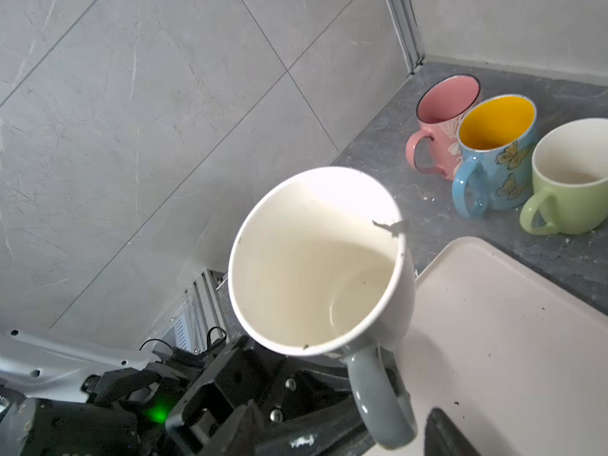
The handle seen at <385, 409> and the light green mug seen at <585, 153>: which one is closer to the gripper's fingertips? The handle
Is the direct distance between the blue mug seen at <498, 133> and the gripper's fingertips over 0.2 m? Yep
